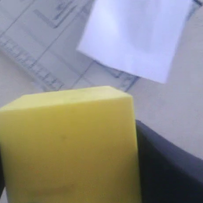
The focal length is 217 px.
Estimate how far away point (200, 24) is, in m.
0.288
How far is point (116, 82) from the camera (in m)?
0.234
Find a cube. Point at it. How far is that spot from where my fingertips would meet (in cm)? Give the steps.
Where the fingertips would meet: at (72, 154), depth: about 12.0 cm
Cube: at (68, 141), depth: about 9.9 cm
Ahead = object depth - fingertip depth = 9.9 - 12.0 = -2.1 cm
Right of the fingertips: about -0.2 cm
Down from the fingertips: about -1.1 cm
Total distance = sqrt(ahead^2 + right^2 + down^2) = sqrt((-2.1)^2 + (-0.2)^2 + (-1.1)^2) = 2.4 cm
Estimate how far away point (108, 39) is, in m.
0.242
